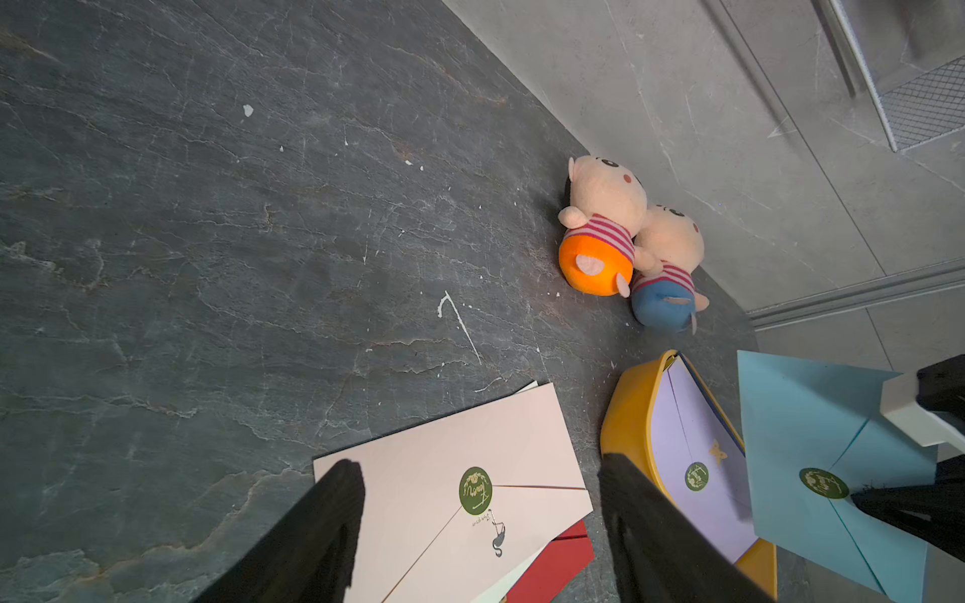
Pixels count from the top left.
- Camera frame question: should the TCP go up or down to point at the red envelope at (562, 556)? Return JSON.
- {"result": "down"}
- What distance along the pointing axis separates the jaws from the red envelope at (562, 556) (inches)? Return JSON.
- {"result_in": 3.9}
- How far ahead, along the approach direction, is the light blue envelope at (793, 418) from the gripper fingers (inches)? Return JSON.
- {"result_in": 6.0}
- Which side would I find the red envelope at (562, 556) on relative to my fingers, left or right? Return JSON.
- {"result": "right"}
